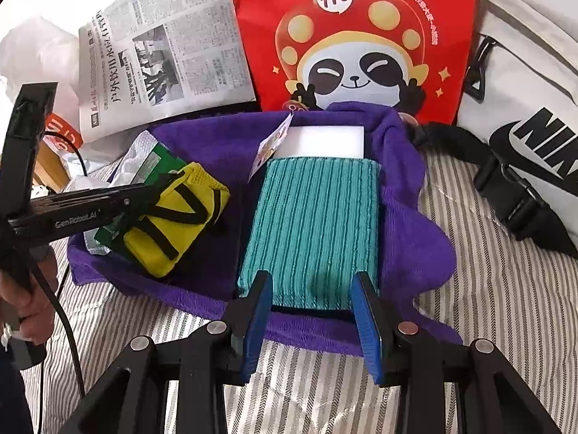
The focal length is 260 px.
Sweeping sideways from the photo's centre, which direction gets you to the yellow pouch before you hit the edge, left or right? Answer in JSON.

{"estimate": "left"}

If the centre marker had to be moved to sit on the yellow pouch, should the marker go left or right? Answer in JSON.

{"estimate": "left"}

